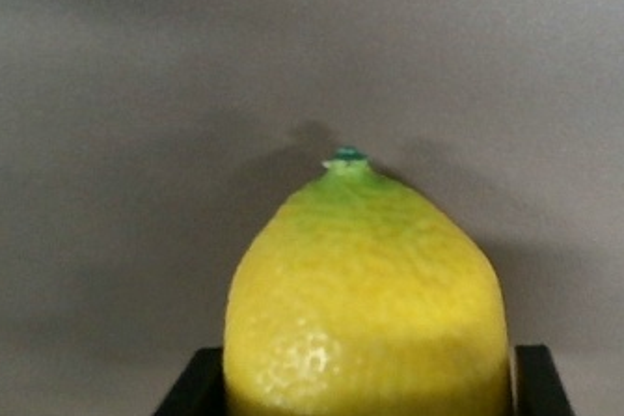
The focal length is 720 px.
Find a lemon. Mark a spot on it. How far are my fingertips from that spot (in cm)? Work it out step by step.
Where the fingertips would meet: at (374, 374), depth ~ 16.4 cm
Lemon: at (366, 336), depth ~ 12.8 cm
Ahead = object depth - fingertip depth = 12.8 - 16.4 = -3.6 cm
Right of the fingertips ~ 0.1 cm
Down from the fingertips ~ -2.0 cm
Straight-line distance = sqrt(ahead**2 + right**2 + down**2) = sqrt((-3.6)**2 + 0.1**2 + (-2.0)**2) = 4.1 cm
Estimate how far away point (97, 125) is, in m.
0.17
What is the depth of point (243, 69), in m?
0.16
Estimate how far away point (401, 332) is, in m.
0.13
